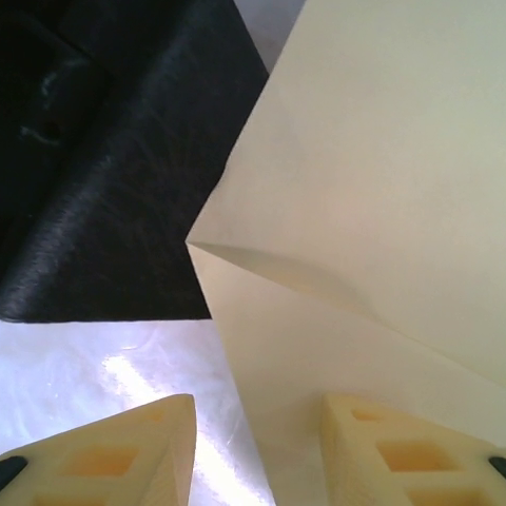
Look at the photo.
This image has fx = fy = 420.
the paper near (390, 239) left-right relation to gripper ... right
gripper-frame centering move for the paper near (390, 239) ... right: 1.4in; up: 1.1in
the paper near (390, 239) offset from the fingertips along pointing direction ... 1.3in
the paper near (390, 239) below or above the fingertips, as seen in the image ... above
